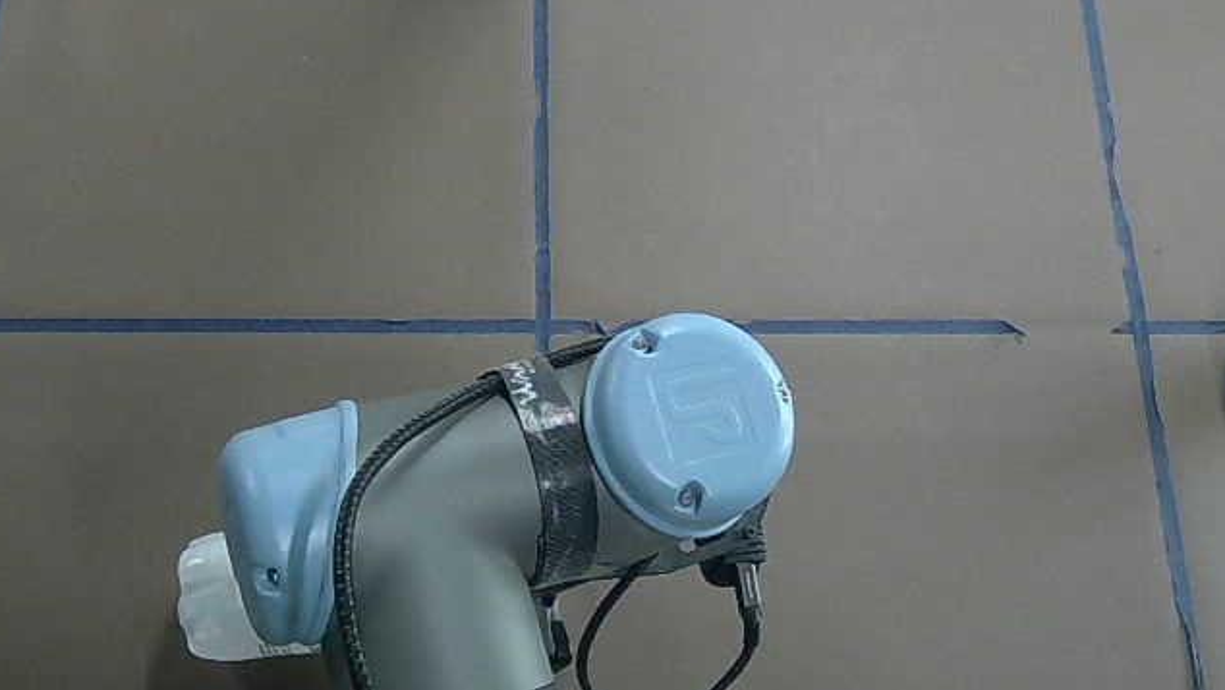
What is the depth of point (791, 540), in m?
0.85
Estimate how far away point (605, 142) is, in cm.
94.5
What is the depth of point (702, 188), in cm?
93.5
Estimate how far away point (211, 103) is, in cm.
96.0
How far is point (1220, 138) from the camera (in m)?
0.95
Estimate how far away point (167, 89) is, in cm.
96.8
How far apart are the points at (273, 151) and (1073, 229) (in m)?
0.56
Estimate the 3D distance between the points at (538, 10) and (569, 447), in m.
0.62
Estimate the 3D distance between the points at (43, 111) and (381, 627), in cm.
67.4
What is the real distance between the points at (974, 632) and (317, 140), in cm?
55.1
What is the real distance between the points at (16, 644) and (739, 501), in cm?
54.3
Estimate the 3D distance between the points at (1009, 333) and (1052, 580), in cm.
17.1
